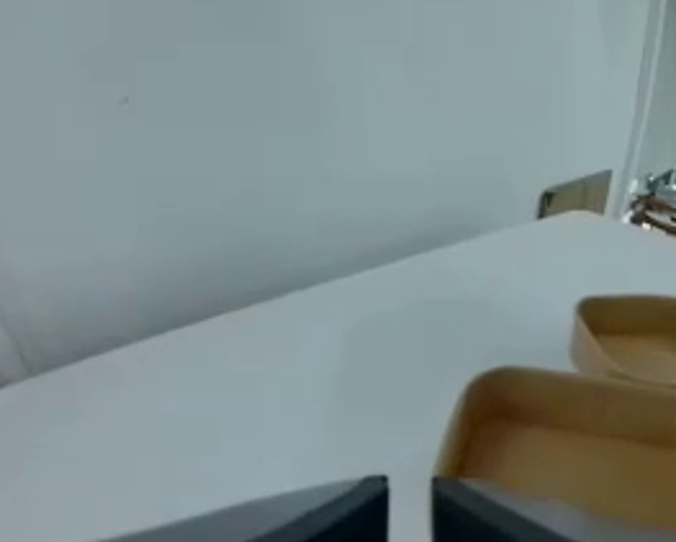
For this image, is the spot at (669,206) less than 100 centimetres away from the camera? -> no
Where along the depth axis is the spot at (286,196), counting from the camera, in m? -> 0.482 metres
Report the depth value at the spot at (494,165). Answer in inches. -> 28.8 inches
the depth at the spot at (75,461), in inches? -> 9.6 inches
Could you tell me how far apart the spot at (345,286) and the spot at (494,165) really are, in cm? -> 48.5 centimetres
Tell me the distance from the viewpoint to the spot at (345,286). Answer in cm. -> 43.7 centimetres
